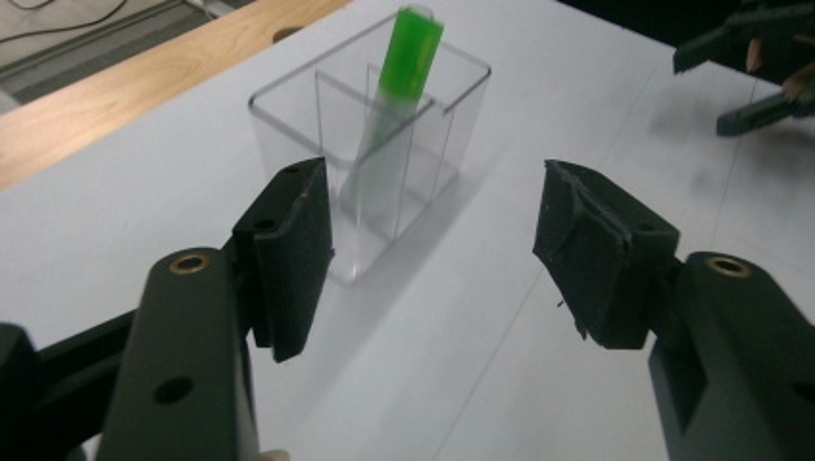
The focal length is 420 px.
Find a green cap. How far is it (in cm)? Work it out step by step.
Location: (418, 31)
Edge pixels: (389, 49), (430, 60)
Size in the image = sqrt((430 - 389)^2 + (60 - 49)^2) = 42 px
Physical size: about 2.1 cm
Distance = focal length * physical size / size in the image = 420 * 2.1 / 42 = 21.0 cm
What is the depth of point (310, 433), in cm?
19.8
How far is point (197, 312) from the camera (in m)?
0.065
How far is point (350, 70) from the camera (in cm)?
22.4
